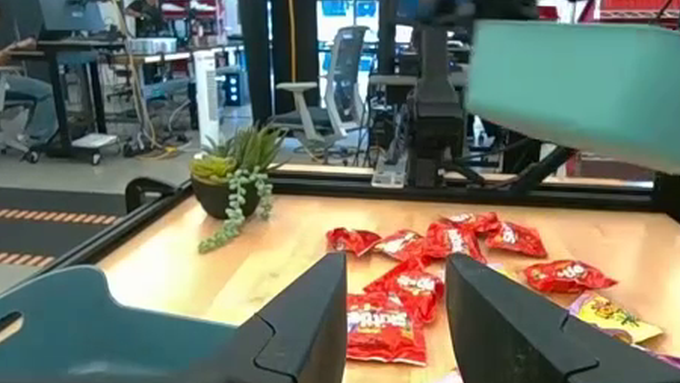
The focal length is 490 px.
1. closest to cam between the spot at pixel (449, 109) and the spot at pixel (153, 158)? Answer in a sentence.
I'd say the spot at pixel (449, 109).
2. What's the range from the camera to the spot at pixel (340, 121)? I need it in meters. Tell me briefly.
3.1 m, roughly.
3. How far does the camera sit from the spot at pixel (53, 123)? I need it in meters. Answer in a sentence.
The depth is 4.2 m.
